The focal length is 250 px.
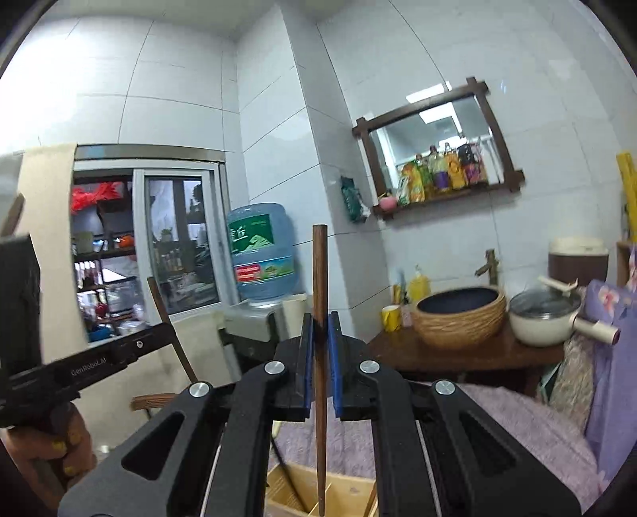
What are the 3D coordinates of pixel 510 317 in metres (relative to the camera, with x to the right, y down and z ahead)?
(0.615, 0.194, 0.589)

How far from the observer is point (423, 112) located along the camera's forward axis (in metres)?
0.99

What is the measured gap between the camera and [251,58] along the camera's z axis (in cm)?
116.1

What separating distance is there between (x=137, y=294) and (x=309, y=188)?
912mm

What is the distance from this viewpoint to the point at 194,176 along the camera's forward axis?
1.04m

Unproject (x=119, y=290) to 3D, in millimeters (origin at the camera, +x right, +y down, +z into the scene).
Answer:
(-885, 147, 812)

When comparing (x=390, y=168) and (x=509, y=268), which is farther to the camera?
(x=390, y=168)

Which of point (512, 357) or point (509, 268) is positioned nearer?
point (512, 357)

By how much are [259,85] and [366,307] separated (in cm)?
132.9

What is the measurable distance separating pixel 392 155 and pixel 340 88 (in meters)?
0.59

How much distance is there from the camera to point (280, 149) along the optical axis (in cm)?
107.3

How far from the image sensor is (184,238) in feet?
3.35

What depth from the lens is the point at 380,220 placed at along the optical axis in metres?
1.24

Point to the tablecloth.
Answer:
(529, 429)

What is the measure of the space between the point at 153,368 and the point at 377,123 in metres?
1.55

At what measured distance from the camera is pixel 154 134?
0.86 meters

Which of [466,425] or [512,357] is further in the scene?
[512,357]

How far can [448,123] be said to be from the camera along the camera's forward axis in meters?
0.93
